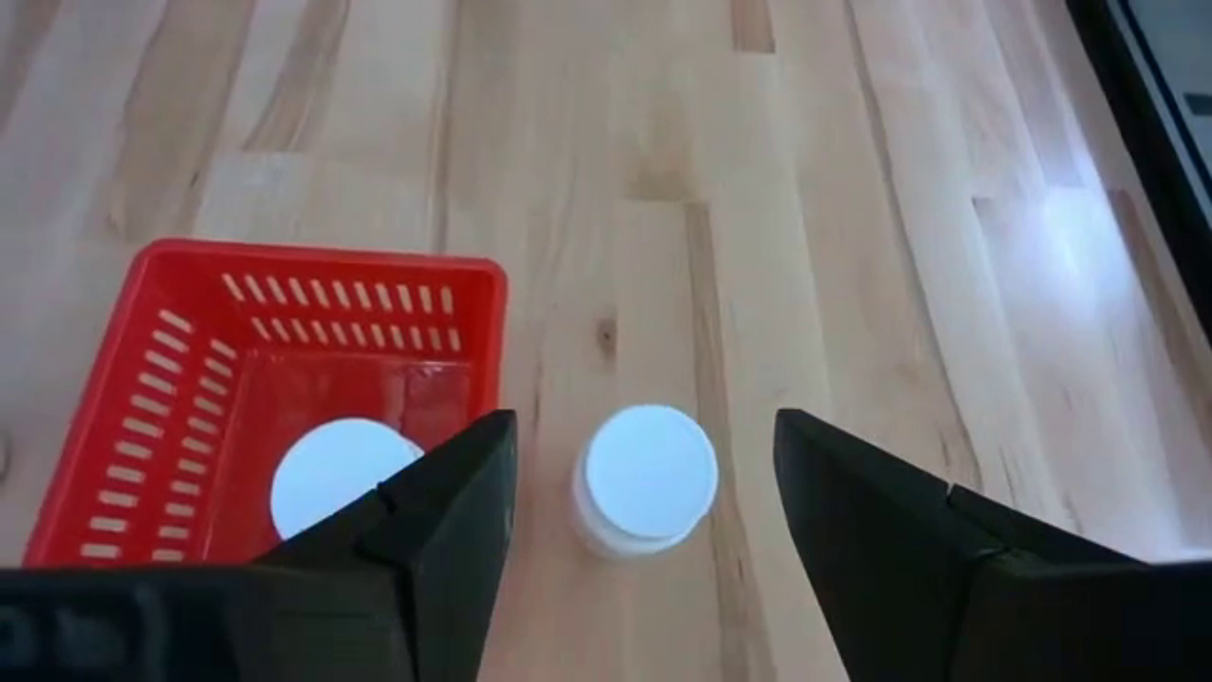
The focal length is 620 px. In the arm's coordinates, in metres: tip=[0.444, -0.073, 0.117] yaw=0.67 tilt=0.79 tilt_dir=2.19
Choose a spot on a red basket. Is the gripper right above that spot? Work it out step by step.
Red basket: at (271, 340)
Going straight down, the gripper lands at: (631, 498)
Gap right in the image ≈ -0.129 m
Gap up in the image ≈ 0.065 m
Image right, in the arm's axes = (cos(yaw), sin(yaw)) = (cos(0.67), sin(0.67)) = (0.784, 0.621)
Image up, in the arm's axes = (-sin(yaw), cos(yaw)) = (-0.621, 0.784)
Move = gap right * image right + gap up * image up = -0.129 * (0.784, 0.621) + 0.065 * (-0.621, 0.784) = (-0.142, -0.029) m
Goal = tip + move = (0.444, -0.073) + (-0.142, -0.029) = (0.302, -0.102) m
Length of the move = sqrt((-0.142)^2 + (-0.029)^2) = 0.145 m
Lined up (within 0.02 m)? 0.145 >= 0.02, so no
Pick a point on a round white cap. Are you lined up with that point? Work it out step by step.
Round white cap: at (351, 453)
Going straight down, the gripper lands at: (631, 498)
Gap right in the image ≈ -0.072 m
Gap up in the image ≈ 0.009 m
Image right, in the arm's axes = (cos(yaw), sin(yaw)) = (cos(0.67), sin(0.67)) = (0.784, 0.621)
Image up, in the arm's axes = (-sin(yaw), cos(yaw)) = (-0.621, 0.784)
Move = gap right * image right + gap up * image up = -0.072 * (0.784, 0.621) + 0.009 * (-0.621, 0.784) = (-0.062, -0.038) m
Goal = tip + move = (0.444, -0.073) + (-0.062, -0.038) = (0.382, -0.111) m
Length of the move = sqrt((-0.062)^2 + (-0.038)^2) = 0.073 m
Lined up (within 0.02 m)? 0.073 >= 0.02, so no
